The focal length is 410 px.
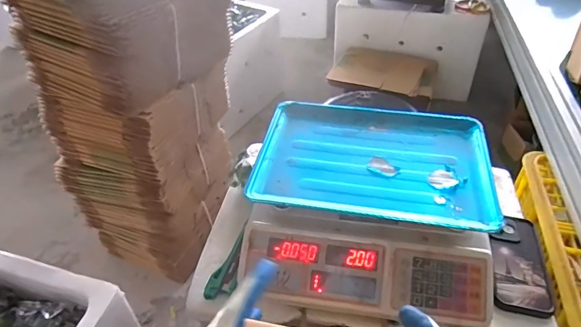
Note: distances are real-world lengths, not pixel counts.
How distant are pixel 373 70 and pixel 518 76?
1.385ft

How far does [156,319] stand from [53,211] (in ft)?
1.487

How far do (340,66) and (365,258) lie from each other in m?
0.883

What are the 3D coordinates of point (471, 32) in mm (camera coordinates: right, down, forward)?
(608, -437, 1356)

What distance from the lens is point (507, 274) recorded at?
574mm

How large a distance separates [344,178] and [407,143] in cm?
13.1

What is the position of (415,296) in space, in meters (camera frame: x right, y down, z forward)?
(0.159, 0.169, 0.522)

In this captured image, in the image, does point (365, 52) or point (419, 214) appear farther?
point (365, 52)

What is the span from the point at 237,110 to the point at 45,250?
665mm

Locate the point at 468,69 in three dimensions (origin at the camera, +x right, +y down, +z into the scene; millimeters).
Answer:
(629, -332, 1431)

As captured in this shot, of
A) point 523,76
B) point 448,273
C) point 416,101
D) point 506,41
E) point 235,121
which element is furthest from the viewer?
point 235,121

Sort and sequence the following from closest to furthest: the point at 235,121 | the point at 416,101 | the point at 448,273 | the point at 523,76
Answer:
1. the point at 448,273
2. the point at 523,76
3. the point at 416,101
4. the point at 235,121

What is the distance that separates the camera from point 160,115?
674 mm

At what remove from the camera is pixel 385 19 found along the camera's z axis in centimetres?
136.8

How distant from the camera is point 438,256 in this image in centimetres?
53.1

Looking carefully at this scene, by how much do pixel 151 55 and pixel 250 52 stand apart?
72.9cm

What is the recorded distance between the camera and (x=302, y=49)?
1.480m

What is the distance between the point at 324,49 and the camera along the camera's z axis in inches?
59.72

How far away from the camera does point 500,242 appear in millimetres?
620

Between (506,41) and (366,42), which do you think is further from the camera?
(366,42)

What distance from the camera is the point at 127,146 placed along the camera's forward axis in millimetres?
700

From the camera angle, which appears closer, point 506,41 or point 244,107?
point 506,41

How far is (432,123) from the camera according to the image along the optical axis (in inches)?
26.90
